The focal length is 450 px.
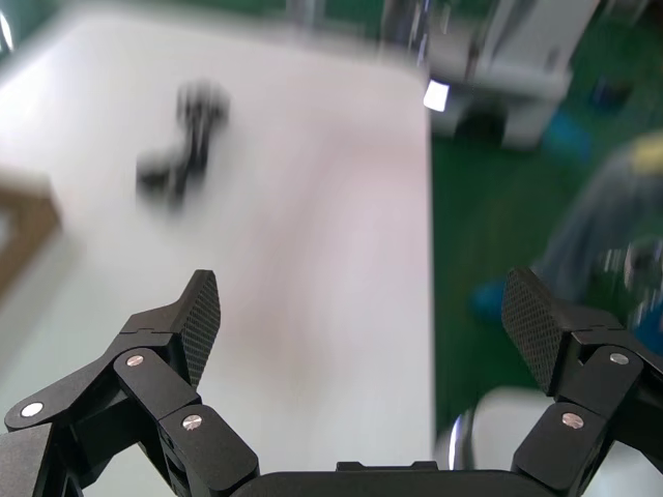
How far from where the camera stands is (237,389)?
34.1 centimetres

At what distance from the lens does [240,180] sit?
458 millimetres

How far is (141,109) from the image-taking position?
0.499 metres

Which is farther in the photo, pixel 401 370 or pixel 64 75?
pixel 64 75

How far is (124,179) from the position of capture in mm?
440

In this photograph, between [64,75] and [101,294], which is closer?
[101,294]

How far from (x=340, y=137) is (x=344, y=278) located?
18.3 cm

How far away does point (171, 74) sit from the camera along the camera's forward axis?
1.764 feet

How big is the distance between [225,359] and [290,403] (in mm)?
62

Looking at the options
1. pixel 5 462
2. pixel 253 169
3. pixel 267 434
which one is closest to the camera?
pixel 5 462

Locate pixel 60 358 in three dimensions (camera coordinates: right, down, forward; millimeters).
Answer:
(-206, 84, 338)

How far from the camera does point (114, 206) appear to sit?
422 millimetres

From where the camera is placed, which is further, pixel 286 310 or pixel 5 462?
pixel 286 310

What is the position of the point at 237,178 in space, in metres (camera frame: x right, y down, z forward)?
(-0.095, -0.071, 0.458)

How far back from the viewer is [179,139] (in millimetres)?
480

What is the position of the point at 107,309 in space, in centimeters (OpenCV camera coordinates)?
(-18.3, 5.0, 36.5)

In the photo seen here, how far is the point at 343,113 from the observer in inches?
21.05

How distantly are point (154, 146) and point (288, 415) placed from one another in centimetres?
30.9

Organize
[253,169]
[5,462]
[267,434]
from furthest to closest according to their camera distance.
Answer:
1. [253,169]
2. [267,434]
3. [5,462]

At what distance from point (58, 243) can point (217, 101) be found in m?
0.228

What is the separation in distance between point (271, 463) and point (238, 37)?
518 millimetres

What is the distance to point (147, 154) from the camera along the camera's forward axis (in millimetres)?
463

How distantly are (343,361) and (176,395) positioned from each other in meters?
0.280
